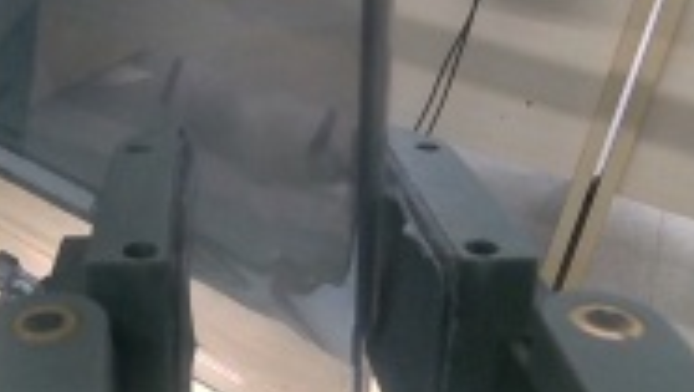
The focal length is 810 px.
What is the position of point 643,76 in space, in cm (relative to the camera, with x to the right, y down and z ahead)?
(41.7, -17.5, 124.6)

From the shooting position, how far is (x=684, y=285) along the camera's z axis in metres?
1.617

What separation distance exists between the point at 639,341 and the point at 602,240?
1439mm

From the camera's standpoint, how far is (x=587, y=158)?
133.0 centimetres

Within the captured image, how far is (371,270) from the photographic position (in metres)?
0.096

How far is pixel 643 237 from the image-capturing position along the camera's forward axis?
5.310 ft

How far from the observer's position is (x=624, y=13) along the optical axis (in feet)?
3.964

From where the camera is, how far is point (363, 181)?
0.092 m

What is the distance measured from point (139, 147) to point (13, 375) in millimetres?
43

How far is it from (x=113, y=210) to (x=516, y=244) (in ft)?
0.132

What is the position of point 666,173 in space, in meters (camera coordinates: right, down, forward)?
(0.466, -0.037, 1.310)

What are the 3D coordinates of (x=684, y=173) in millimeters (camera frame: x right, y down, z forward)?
(488, -36, 1300)

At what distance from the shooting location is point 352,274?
9.7cm

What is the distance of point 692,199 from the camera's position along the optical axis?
1.314 m

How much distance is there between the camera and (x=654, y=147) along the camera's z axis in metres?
1.298
